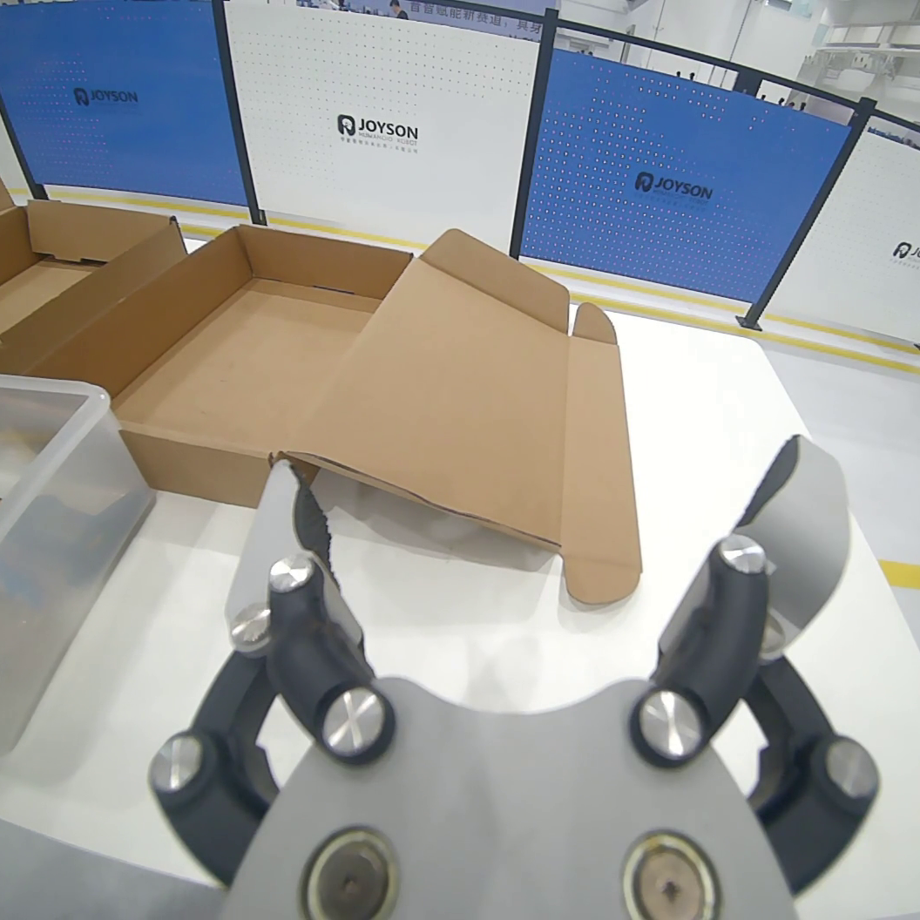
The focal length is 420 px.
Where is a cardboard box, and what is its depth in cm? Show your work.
Location: (456, 394)
Edge pixels: (111, 307), (627, 444)
Size in pixels = √((627 - 111)² + (444 - 307)²) = 534 px
True size ≈ 48.4 cm
Depth = focal length × true size / size in pixels = 420 × 48.4 / 534 = 38.1 cm
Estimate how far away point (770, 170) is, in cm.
193.4
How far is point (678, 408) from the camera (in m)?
0.47
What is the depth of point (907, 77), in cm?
217.8
